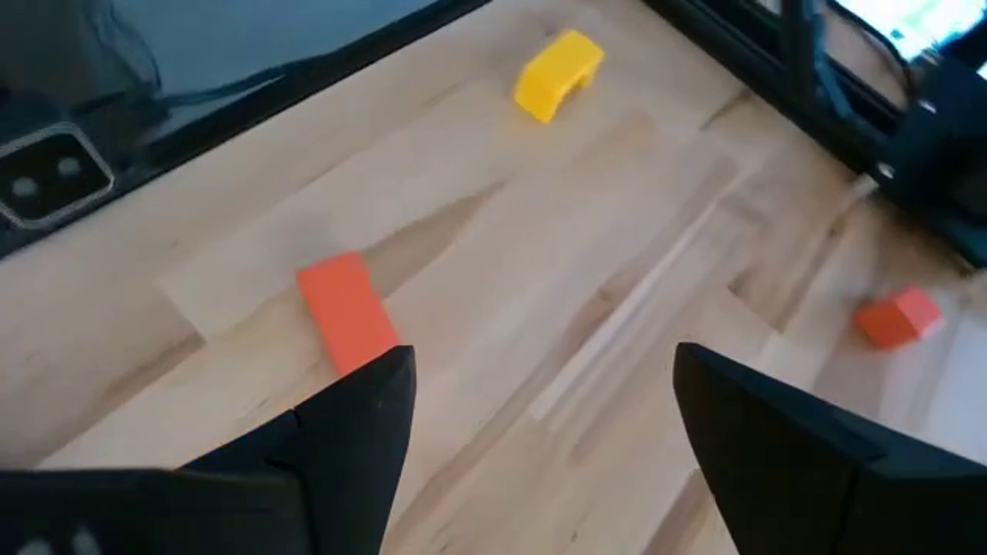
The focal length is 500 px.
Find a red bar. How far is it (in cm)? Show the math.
Pixel: (346, 313)
Opposite edges: (315, 326), (379, 296)
Size in pixels = sqrt((379 - 315)**2 + (326 - 296)**2) = 71 px
True size ~ 3.2 cm
Depth = focal length * true size / size in pixels = 500 * 3.2 / 71 = 22.5 cm
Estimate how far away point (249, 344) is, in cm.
24.3
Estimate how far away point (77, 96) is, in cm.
22.3
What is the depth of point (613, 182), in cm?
33.8
